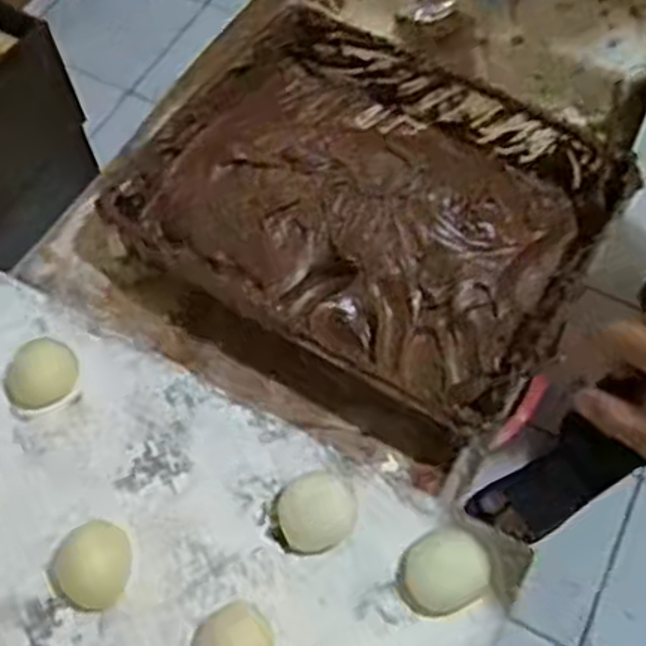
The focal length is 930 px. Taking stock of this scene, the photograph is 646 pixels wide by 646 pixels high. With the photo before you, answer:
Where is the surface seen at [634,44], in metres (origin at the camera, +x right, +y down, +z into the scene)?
(0.311, -0.279, 0.899)

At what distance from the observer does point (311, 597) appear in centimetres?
64.4

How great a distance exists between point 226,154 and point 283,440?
0.874 ft

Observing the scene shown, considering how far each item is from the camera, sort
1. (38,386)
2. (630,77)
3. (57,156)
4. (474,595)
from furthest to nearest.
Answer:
1. (57,156)
2. (630,77)
3. (38,386)
4. (474,595)

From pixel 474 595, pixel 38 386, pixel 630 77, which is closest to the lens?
pixel 474 595

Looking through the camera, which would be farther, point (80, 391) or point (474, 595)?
point (80, 391)

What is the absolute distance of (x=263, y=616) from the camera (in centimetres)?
64.0

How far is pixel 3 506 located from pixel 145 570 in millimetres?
119

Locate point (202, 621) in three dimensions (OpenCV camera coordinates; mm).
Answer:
(-81, 200, 642)

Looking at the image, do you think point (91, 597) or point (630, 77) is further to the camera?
point (630, 77)

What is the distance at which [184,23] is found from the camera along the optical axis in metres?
2.25

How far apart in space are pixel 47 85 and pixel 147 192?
0.69m

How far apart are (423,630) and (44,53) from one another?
1.04m

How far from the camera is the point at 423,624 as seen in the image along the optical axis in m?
0.63

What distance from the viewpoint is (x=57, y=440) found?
2.329 feet

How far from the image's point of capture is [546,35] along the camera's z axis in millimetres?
918

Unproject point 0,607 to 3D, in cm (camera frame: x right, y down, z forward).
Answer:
(-21.8, 19.2, 64.9)

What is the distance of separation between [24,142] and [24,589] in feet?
2.79

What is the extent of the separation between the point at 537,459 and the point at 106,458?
0.32 meters

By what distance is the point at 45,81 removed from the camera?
1.36m

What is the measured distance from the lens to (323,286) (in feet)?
2.51

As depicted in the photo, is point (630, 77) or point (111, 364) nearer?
point (111, 364)

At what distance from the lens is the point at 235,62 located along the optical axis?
840 mm
